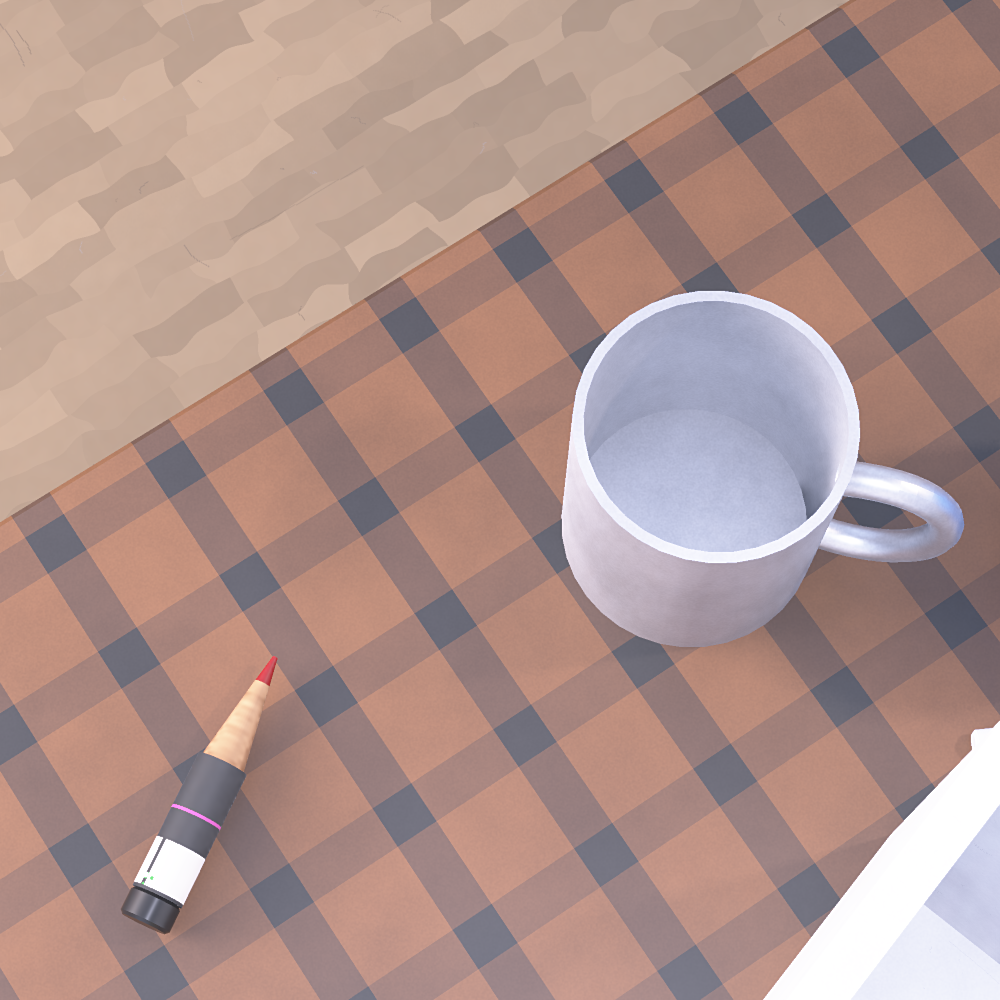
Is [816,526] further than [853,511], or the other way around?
[853,511]

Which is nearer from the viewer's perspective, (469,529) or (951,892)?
(951,892)

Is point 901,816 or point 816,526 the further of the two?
point 901,816

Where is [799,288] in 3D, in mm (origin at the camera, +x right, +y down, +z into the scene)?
(95, -67, 791)

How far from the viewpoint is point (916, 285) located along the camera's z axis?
0.791 meters

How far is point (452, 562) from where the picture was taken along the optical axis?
763mm

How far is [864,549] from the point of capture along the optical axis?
73.8 centimetres

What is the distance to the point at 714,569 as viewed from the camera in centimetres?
67.2

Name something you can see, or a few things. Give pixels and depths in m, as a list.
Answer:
- marker [197,815]: 0.724 m

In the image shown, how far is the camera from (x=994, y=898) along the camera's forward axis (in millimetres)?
671

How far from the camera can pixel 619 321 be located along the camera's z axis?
787 mm

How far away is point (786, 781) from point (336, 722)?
0.445ft

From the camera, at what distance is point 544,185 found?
5.434 ft

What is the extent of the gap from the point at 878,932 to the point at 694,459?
0.236 m

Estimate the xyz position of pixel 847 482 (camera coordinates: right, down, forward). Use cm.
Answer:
(9.4, -0.5, 67.2)

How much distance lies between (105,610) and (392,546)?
0.293ft

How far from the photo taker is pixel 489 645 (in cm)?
75.6

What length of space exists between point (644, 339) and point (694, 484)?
0.079 metres
